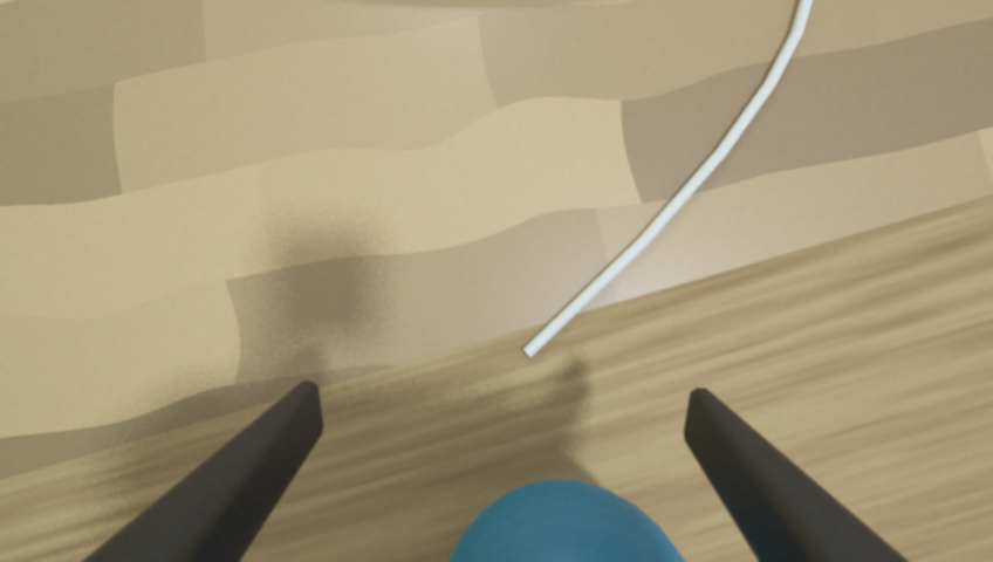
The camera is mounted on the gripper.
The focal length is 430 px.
hand move to the spot at pixel (604, 187)	Right by 1.5 inches, up by 1.8 inches and forward by 3.1 inches.
planar end effector move to the spot at pixel (87, 265)	Left by 6.4 inches and up by 0.7 inches.
finger-to-spot at pixel (754, 279) gap	4.5 inches.
